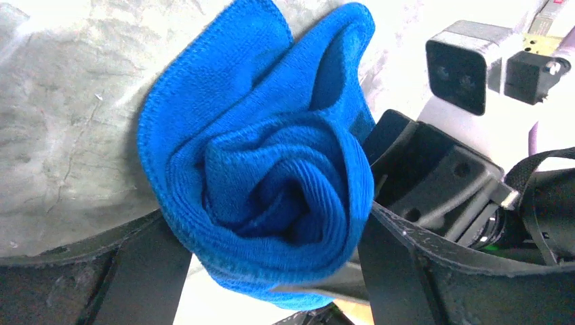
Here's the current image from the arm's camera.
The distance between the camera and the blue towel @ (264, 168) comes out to 10.7 cm.
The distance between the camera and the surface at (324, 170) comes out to 10.6 cm.
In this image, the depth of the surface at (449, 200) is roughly 13.9 cm.
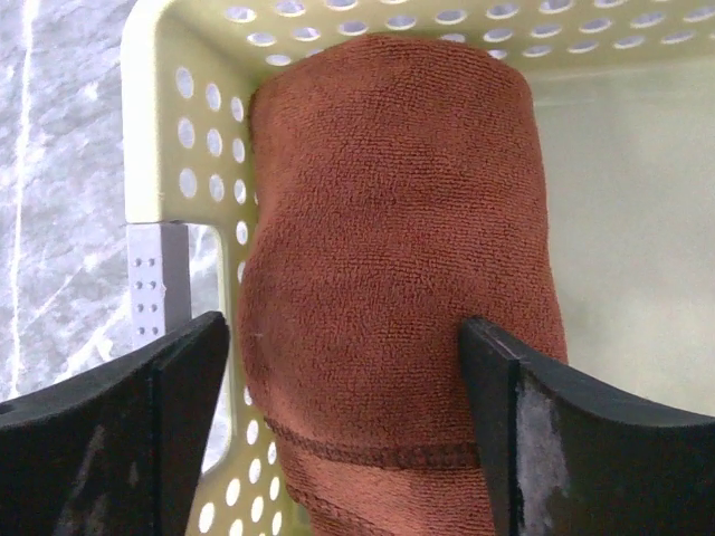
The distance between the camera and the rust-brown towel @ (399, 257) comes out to 14.1 cm.
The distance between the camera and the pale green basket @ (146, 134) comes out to 12.9 cm.
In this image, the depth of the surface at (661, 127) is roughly 17.2 cm.
